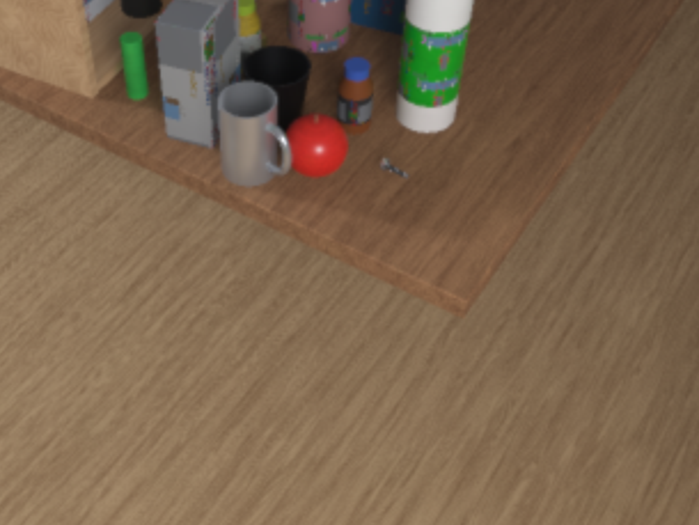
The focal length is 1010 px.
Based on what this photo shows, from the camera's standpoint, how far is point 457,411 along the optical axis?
80.95 inches

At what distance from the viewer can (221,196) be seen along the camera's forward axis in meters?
1.209

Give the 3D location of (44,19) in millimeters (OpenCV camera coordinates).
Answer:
(-385, -308, 1239)

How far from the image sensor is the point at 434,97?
124.4cm

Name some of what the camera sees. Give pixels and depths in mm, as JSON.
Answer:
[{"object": "mug", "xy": [250, 136], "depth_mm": 1146}]

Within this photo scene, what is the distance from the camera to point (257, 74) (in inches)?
49.55

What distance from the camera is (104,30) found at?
1.383 m

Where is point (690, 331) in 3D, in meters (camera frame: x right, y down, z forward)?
(0.715, 0.144, 2.230)

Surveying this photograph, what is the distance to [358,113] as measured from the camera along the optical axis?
125.1cm

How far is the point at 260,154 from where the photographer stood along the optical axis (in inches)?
46.09

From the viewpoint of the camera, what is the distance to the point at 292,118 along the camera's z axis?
124.7cm
